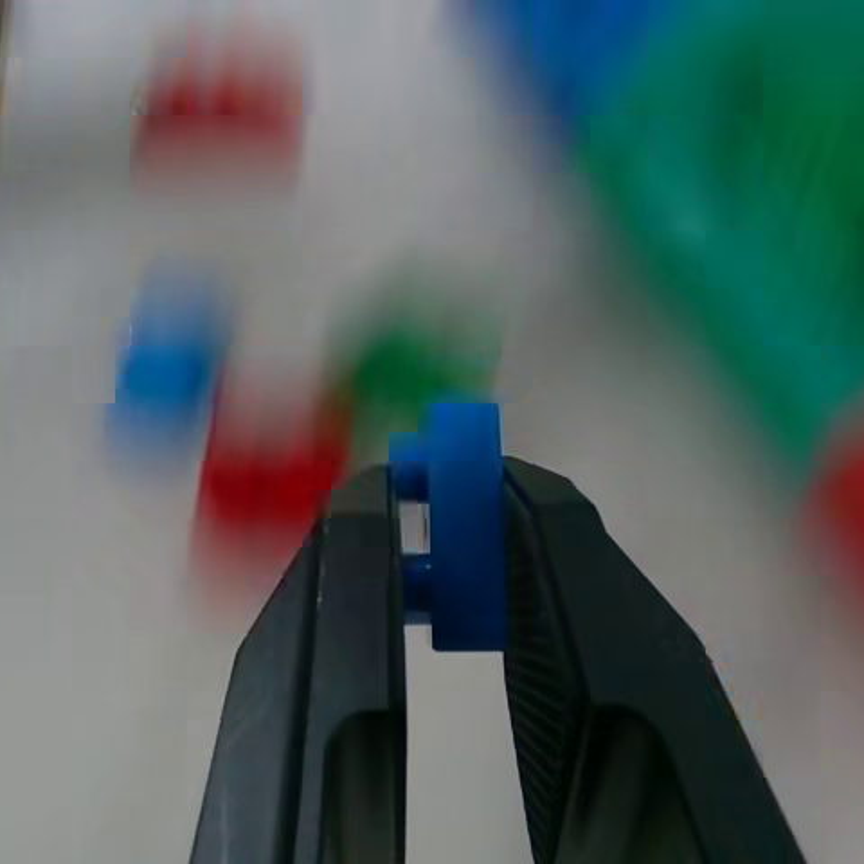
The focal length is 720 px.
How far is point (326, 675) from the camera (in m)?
0.062
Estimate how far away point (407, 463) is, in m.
0.094
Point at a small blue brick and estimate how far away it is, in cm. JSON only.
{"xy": [465, 522], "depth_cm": 8.9}
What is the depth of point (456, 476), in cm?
9.1
